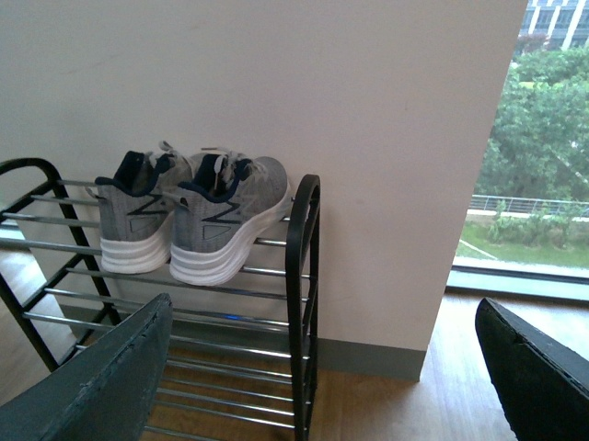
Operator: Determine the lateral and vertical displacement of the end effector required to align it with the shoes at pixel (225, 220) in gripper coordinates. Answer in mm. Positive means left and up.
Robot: [+87, -134]
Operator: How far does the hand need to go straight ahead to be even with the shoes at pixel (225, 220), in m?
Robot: 0.285
